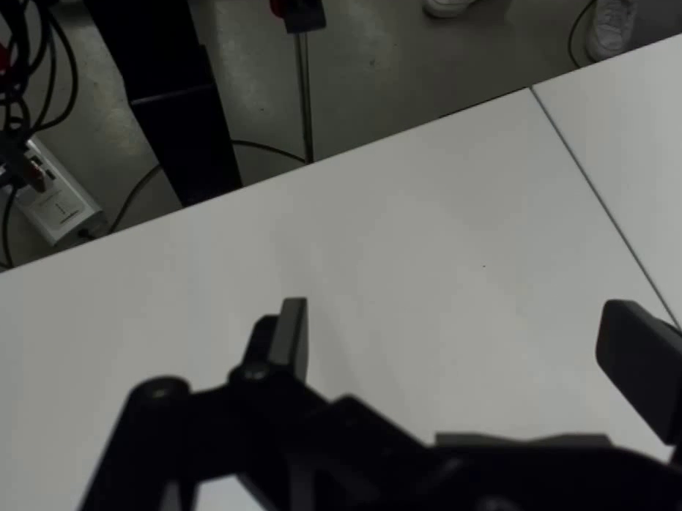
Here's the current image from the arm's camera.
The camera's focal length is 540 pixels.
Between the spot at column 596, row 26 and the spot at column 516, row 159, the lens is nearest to the spot at column 516, row 159.
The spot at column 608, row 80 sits 40.1 centimetres from the camera.
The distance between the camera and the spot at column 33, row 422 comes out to 32.6 centimetres.
